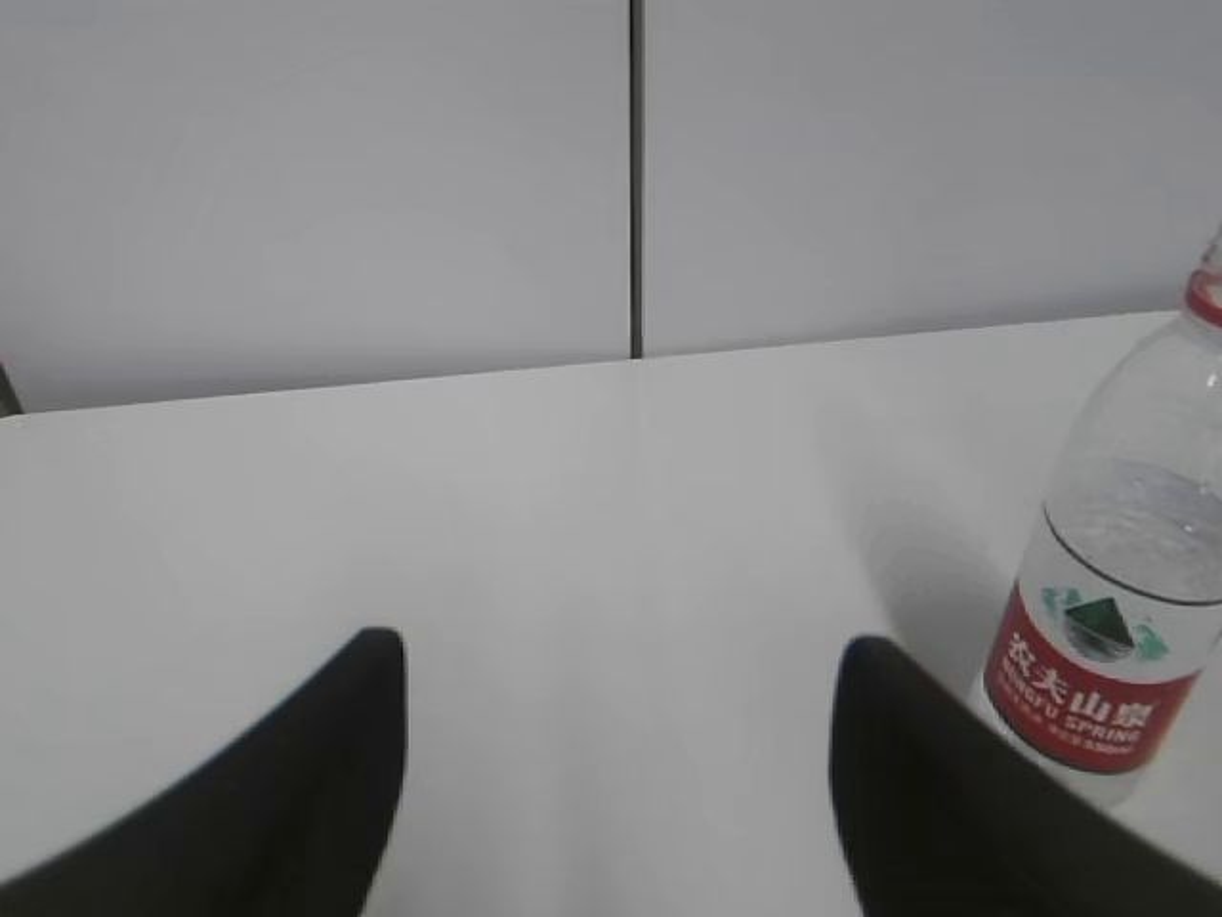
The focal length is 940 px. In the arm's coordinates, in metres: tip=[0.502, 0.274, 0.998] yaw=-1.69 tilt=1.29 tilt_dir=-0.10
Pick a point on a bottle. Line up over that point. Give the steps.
Bottle: pixel (1119, 593)
Where the gripper would land: below the image
Offset right in the image ≈ 0.140 m
Offset up in the image ≈ 0.117 m
Image right, in the arm's axes = (cos(yaw), sin(yaw)) = (cos(-1.69), sin(-1.69)) = (-0.119, -0.993)
Image up, in the arm's axes = (-sin(yaw), cos(yaw)) = (0.993, -0.119)
Move = offset right × image right + offset up × image up = 0.140 × (-0.119, -0.993) + 0.117 × (0.993, -0.119) = (0.100, -0.153) m
New position = tip + move = (0.502, 0.274) + (0.100, -0.153) = (0.602, 0.121) m
Distance to move = √(0.100² + (-0.153)²) = 0.183 m
Lined up to begin with (within 0.02 m)? 0.183 ≥ 0.02, so no
